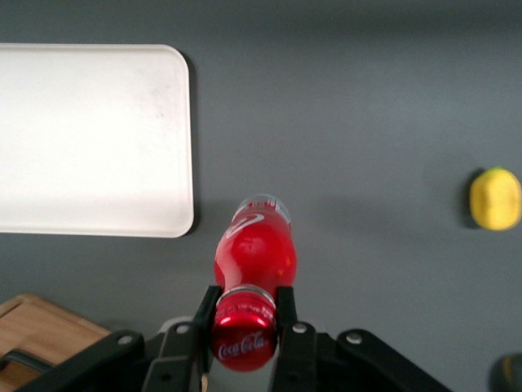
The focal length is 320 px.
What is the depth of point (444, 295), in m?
0.479
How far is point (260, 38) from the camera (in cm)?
41.1
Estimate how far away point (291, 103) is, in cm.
42.7
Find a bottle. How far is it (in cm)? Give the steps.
Position in the image: (256, 259)
Opposite edges: (216, 281), (292, 284)
Size in the image = √((292 - 216)² + (284 - 281)²) = 76 px
Physical size ≈ 4.3 cm
Depth = focal length · physical size / size in the image = 320 · 4.3 / 76 = 18.1 cm
